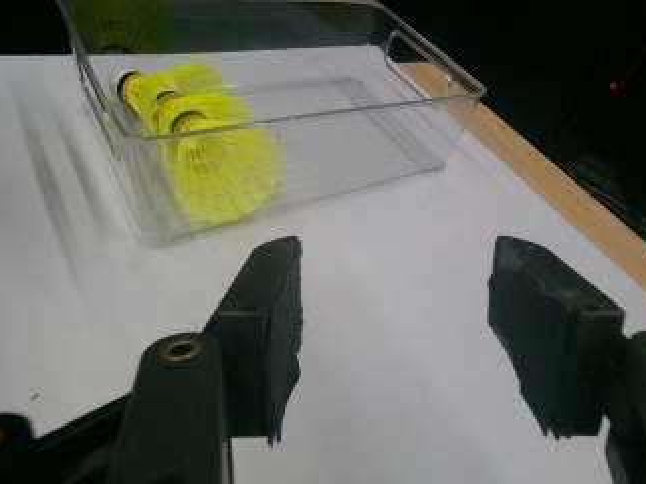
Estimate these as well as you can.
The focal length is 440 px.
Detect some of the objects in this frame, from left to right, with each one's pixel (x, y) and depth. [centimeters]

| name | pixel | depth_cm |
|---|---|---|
| yellow shuttlecock | [128, 27] | 31.2 |
| yellow shuttlecock | [144, 93] | 29.6 |
| yellow shuttlecock | [217, 178] | 24.5 |
| yellow shuttlecock | [221, 105] | 27.2 |
| clear plastic bin | [348, 95] | 42.7 |

